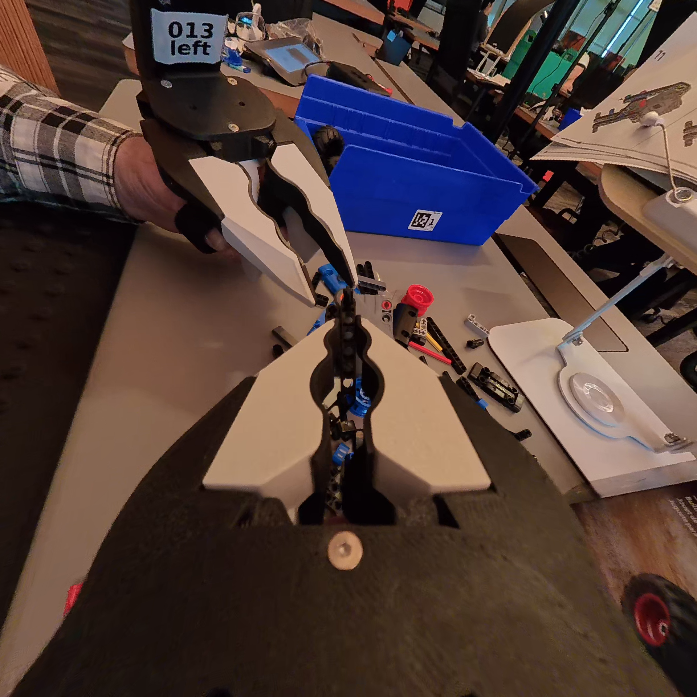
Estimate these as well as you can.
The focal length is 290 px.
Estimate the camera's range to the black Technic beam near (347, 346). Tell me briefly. Roughly 13.7cm from the viewpoint.
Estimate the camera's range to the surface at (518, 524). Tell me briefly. Roughly 5.7cm from the viewpoint.
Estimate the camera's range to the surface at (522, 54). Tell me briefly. Roughly 225.2cm from the viewpoint.
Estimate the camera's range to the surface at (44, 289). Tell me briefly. Roughly 20.1cm from the viewpoint.
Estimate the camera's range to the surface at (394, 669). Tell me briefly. Roughly 3.8cm from the viewpoint.
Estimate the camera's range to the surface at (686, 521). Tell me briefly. Roughly 15.3cm from the viewpoint.
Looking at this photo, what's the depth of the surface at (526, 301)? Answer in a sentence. The camera is 41.1cm from the surface at (526, 301).
